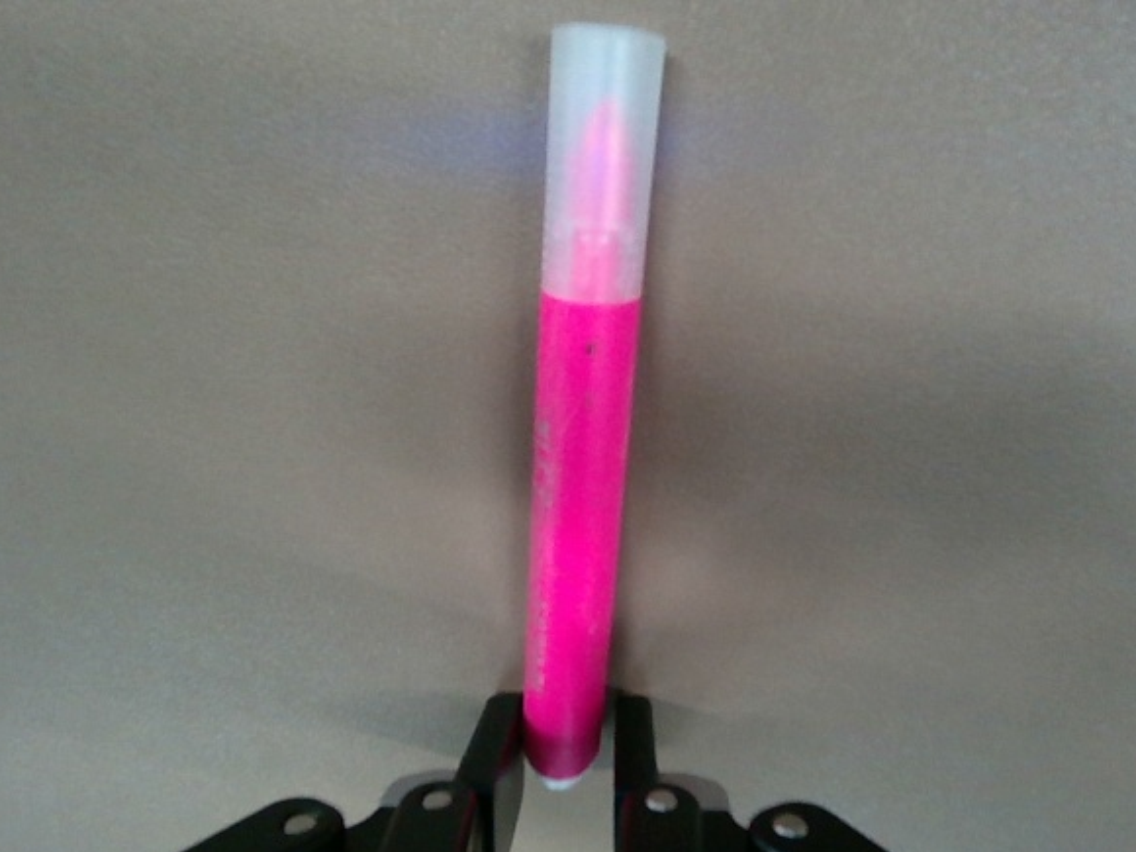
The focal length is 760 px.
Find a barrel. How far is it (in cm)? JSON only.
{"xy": [584, 490], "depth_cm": 12.0}
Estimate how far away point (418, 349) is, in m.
0.127
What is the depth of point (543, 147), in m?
0.113
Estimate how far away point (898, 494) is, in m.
0.132
